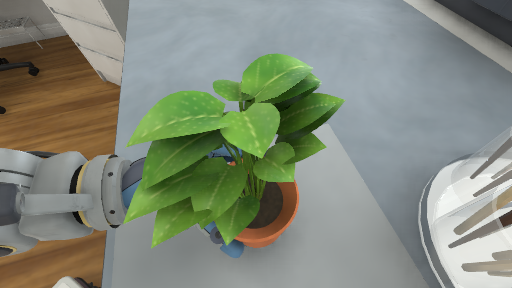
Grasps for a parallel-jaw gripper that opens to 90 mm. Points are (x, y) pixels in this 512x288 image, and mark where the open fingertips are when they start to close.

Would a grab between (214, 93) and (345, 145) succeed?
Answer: Yes

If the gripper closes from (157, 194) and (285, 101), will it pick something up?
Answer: No

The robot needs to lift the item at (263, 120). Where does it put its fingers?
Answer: [[216, 95], [315, 168]]

